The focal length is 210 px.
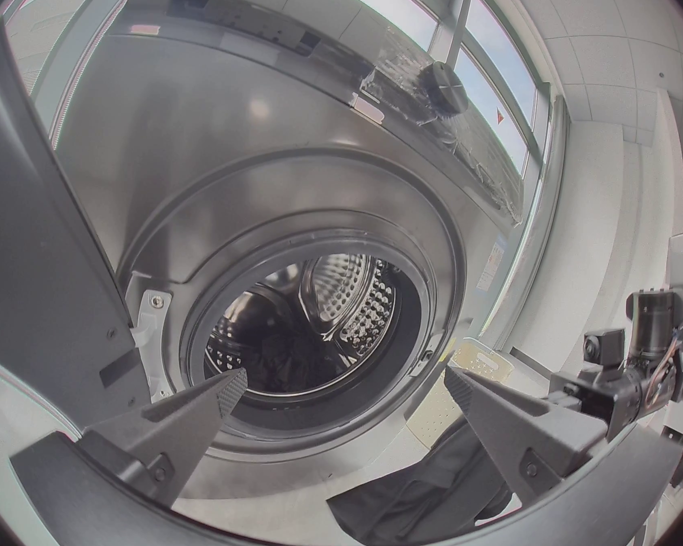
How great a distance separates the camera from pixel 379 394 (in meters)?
0.322

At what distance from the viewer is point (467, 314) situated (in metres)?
0.346

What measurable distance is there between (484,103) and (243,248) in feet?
5.660

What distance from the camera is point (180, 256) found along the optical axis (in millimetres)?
134

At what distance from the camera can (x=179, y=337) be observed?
151 millimetres

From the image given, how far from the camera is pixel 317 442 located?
300mm

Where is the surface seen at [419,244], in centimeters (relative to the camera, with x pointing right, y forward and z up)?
(9.1, 23.5, 3.3)

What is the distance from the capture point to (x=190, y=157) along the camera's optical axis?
108 millimetres

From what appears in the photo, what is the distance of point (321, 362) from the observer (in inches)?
17.59

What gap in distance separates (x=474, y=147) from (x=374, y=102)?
0.148m

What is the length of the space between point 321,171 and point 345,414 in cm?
35.3

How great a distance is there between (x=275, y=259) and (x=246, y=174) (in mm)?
69

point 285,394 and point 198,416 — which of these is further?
point 285,394

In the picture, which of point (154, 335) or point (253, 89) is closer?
point (253, 89)

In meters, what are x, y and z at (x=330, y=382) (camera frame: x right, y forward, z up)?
(-0.021, 0.379, -0.212)

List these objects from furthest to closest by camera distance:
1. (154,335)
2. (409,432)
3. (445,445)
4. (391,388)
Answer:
(409,432), (445,445), (391,388), (154,335)

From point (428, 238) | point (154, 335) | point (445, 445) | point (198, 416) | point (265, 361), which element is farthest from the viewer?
point (445, 445)

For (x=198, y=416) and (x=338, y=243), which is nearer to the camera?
(x=198, y=416)

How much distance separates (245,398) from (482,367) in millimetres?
978

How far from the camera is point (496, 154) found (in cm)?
23.3

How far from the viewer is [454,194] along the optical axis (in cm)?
21.8

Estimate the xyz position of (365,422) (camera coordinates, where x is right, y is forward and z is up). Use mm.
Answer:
(44, 341, -277)

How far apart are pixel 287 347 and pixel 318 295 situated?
0.162 metres
